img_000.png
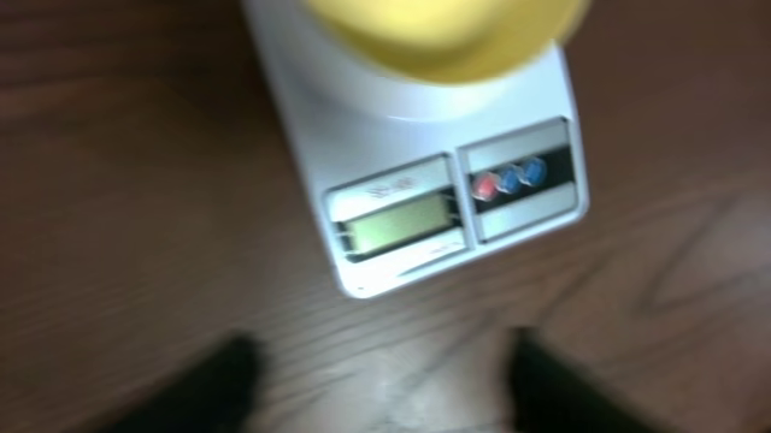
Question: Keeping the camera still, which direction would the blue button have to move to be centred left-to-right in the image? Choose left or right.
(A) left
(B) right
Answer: (A)

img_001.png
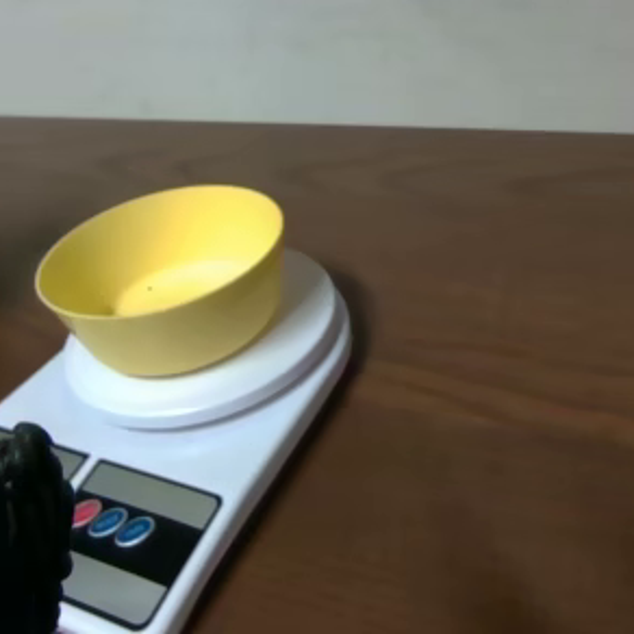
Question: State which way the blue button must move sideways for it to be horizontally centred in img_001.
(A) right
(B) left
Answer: (A)

